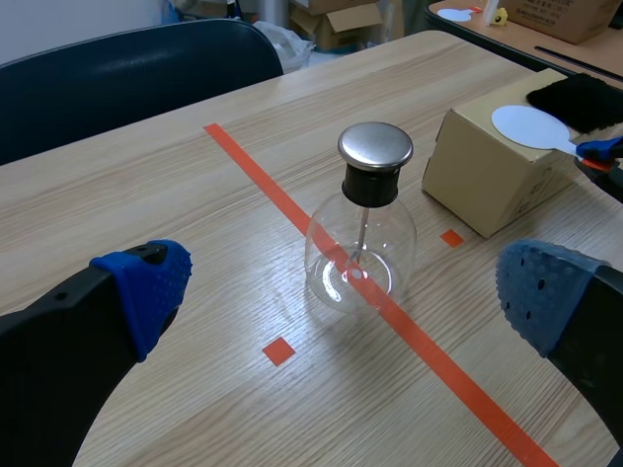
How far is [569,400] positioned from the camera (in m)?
0.298

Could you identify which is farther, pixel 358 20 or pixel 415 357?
pixel 358 20

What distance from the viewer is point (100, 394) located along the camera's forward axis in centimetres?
7.9

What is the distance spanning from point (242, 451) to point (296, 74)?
1.782ft

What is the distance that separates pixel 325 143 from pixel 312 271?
229 millimetres

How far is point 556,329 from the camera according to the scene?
3.36 inches

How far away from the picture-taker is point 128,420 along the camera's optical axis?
27.9cm

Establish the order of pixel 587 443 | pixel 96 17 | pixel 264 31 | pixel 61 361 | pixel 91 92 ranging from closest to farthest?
pixel 61 361 → pixel 587 443 → pixel 91 92 → pixel 96 17 → pixel 264 31

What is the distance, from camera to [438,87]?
0.614 meters

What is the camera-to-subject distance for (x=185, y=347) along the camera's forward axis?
317mm

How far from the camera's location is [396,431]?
0.279 m

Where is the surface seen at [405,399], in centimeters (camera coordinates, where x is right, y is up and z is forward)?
(7.2, -12.8, 29.5)

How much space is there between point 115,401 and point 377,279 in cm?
22.2

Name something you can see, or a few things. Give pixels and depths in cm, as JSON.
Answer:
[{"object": "flask", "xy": [361, 255], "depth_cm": 29.9}]

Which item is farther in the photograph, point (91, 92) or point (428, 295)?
point (91, 92)

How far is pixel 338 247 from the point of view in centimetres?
29.8

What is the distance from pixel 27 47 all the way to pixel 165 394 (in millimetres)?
1672

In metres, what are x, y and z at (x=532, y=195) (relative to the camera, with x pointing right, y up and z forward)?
(0.230, 0.039, 0.400)
